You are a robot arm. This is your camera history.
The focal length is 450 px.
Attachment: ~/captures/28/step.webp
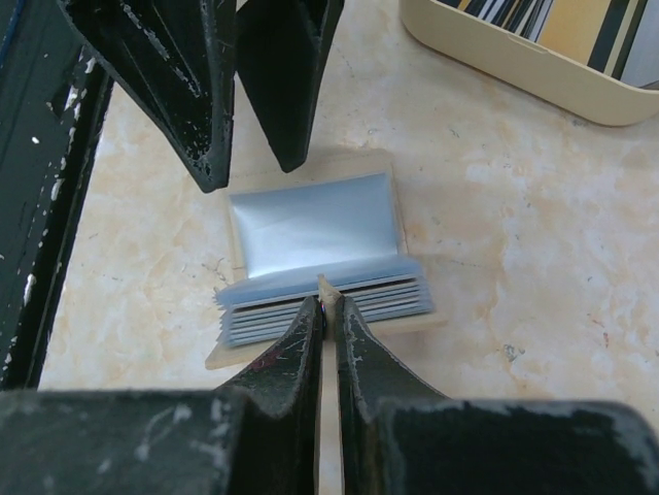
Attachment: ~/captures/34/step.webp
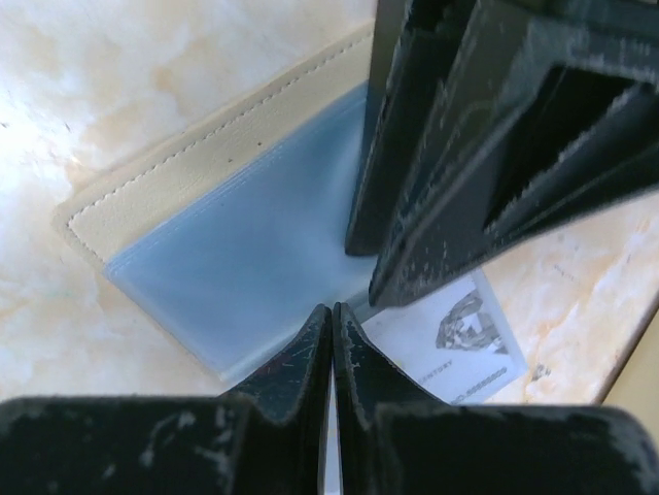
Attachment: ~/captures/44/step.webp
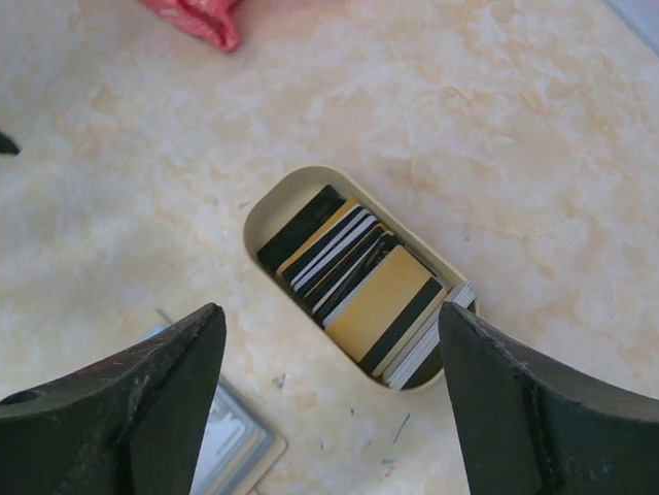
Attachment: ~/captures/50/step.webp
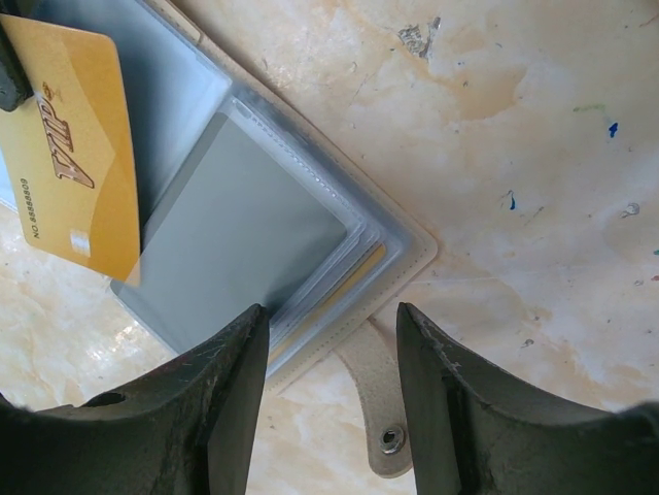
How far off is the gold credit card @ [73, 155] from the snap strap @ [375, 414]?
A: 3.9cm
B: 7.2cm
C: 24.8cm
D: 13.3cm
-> D: 13.3cm
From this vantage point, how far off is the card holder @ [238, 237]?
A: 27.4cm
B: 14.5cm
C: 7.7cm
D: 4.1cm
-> B: 14.5cm
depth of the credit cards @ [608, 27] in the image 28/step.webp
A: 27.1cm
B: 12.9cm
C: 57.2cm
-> A: 27.1cm
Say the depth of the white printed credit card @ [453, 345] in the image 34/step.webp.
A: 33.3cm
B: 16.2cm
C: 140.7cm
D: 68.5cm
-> B: 16.2cm
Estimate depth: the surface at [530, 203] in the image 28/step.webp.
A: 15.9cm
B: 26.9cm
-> B: 26.9cm
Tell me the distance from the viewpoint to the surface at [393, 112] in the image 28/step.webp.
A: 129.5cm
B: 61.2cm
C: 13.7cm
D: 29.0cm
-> D: 29.0cm
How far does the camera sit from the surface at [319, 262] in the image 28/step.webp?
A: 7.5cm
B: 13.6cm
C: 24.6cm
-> C: 24.6cm
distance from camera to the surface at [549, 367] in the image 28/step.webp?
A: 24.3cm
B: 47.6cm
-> A: 24.3cm
